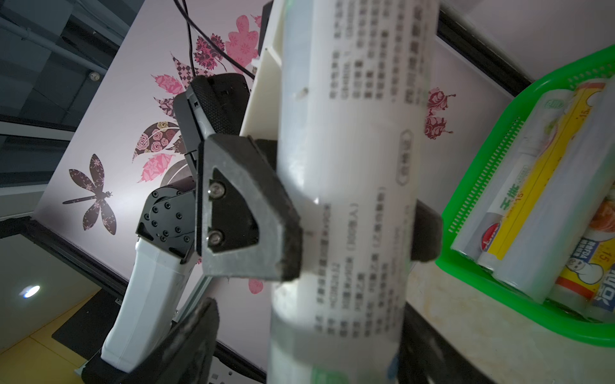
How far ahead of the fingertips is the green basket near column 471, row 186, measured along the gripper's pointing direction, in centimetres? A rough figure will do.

30 centimetres.

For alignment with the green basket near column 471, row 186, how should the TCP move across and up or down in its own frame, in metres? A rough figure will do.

Right: 0.31 metres and down: 0.09 metres.

